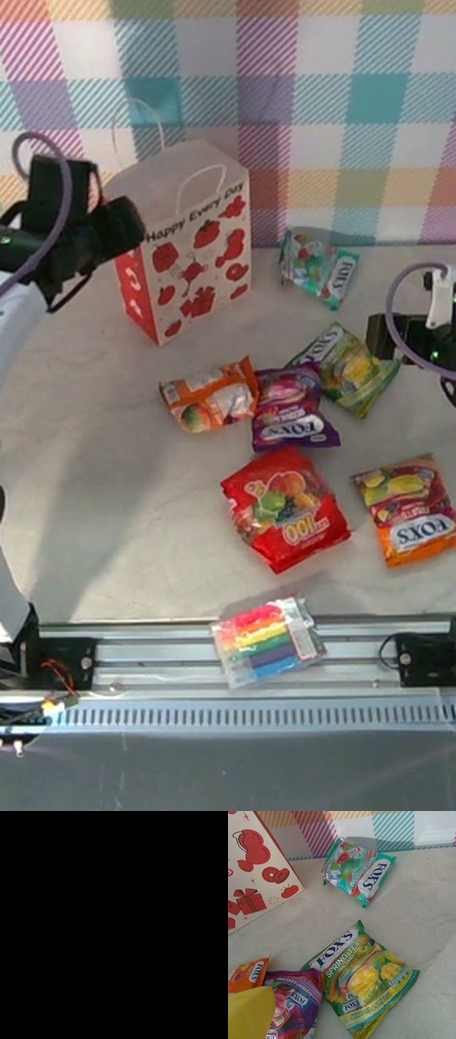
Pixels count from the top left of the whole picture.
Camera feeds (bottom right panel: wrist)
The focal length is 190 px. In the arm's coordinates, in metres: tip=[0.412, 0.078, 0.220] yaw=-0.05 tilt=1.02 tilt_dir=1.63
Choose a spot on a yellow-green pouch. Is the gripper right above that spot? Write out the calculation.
Yellow-green pouch: pixel (364, 982)
Going straight down, the gripper lands at: (391, 1024)
Offset right in the picture ≈ -0.033 m
Offset up in the picture ≈ 0.052 m
Picture right, in the arm's axes = (cos(yaw), sin(yaw)) = (cos(-0.05), sin(-0.05)) = (0.999, -0.050)
Picture up, in the arm's axes = (-sin(yaw), cos(yaw)) = (0.050, 0.999)
Move = offset right * picture right + offset up * picture up = -0.033 * (0.999, -0.050) + 0.052 * (0.050, 0.999) = (-0.030, 0.054) m
Target = tip + move = (0.412, 0.078) + (-0.030, 0.054) = (0.382, 0.132) m
Length of the move = sqrt((-0.030)^2 + 0.054^2) = 0.062 m
Lined up (within 0.02 m)? 0.062 >= 0.02, so no
